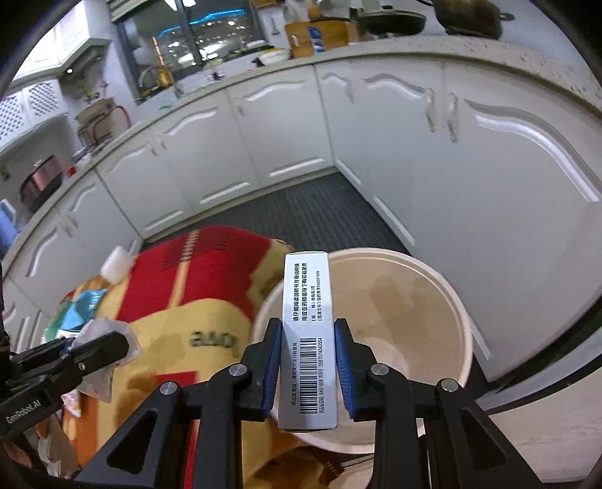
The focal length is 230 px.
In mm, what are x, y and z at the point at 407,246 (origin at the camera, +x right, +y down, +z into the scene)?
(378, -75, 781)

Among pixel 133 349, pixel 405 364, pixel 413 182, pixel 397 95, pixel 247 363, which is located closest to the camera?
pixel 247 363

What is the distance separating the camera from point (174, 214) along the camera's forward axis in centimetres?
129.2

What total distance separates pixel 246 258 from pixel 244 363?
0.28 meters

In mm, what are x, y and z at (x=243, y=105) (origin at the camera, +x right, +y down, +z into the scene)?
(-303, -827, 949)

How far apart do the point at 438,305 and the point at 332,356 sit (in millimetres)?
238

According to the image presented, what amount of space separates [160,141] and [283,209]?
80.8 centimetres

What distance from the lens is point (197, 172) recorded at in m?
1.15

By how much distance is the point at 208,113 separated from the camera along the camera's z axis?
3.036 feet

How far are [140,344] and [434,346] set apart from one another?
15.89 inches

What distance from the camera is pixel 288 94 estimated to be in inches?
37.65

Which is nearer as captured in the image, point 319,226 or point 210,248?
point 210,248

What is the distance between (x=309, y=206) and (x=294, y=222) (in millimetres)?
136

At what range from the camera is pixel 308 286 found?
5.05 inches

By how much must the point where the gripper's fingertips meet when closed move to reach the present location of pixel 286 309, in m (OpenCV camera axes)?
(-0.010, -0.014, -0.009)

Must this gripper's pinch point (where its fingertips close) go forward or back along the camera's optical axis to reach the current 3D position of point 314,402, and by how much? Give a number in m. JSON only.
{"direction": "back", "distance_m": 0.036}

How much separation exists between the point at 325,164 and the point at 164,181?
0.97 metres

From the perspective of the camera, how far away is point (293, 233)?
1.08 meters

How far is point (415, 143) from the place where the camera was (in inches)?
19.53

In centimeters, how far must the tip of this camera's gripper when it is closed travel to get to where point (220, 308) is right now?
14.2

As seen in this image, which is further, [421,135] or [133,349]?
[421,135]

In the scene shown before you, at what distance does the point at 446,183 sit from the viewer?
0.45 m

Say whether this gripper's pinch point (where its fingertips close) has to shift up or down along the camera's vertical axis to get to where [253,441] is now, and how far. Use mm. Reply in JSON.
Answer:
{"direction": "down", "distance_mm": 122}

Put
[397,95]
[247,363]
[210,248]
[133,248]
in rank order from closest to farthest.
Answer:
1. [247,363]
2. [210,248]
3. [397,95]
4. [133,248]

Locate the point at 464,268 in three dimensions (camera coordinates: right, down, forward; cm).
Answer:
(40.5, 0.2, 48.3)

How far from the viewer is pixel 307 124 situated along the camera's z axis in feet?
3.62

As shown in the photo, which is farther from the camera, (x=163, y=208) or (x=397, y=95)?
(x=163, y=208)
